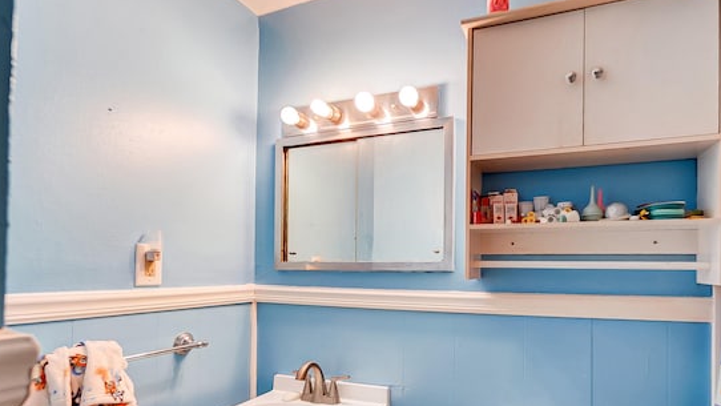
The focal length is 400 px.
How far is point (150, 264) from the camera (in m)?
1.288
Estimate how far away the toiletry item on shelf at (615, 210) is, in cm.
115.3
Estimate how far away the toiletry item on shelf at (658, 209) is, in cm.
110.2
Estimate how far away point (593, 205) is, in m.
1.168
